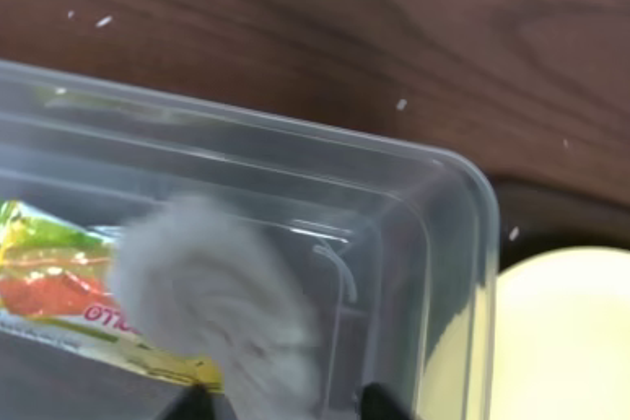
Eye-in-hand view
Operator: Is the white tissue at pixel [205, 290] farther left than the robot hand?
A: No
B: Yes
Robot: B
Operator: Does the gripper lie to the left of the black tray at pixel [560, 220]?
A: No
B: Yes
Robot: B
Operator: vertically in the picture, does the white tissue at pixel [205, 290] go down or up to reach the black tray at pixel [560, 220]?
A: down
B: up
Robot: B
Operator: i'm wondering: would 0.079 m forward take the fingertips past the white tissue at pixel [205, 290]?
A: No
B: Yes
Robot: A
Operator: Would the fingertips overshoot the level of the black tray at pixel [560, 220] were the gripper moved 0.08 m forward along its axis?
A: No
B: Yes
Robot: A
